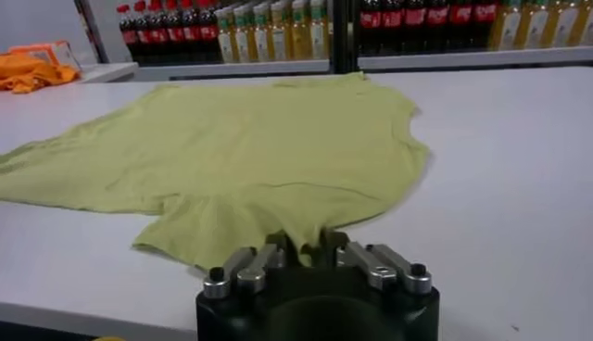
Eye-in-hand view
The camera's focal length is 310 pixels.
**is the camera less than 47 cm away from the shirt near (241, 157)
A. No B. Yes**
B

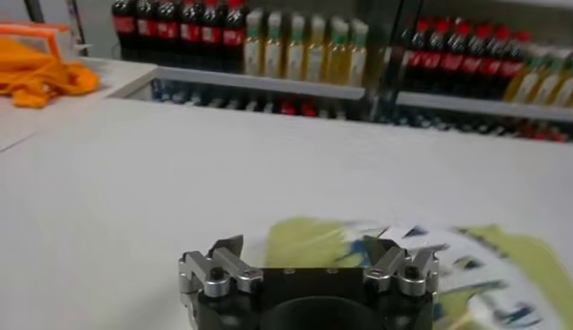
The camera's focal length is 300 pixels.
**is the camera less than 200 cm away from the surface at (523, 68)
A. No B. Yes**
B

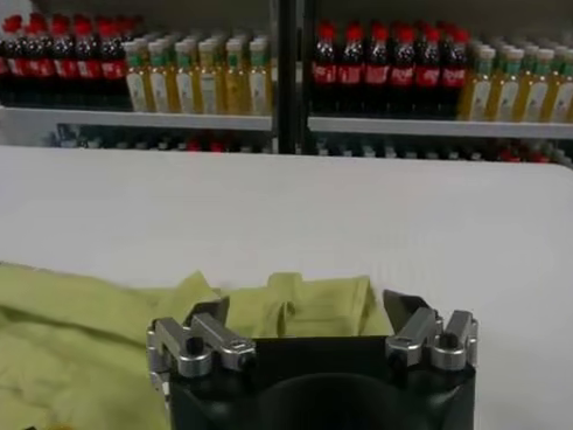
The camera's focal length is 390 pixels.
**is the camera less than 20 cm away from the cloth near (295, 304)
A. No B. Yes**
A

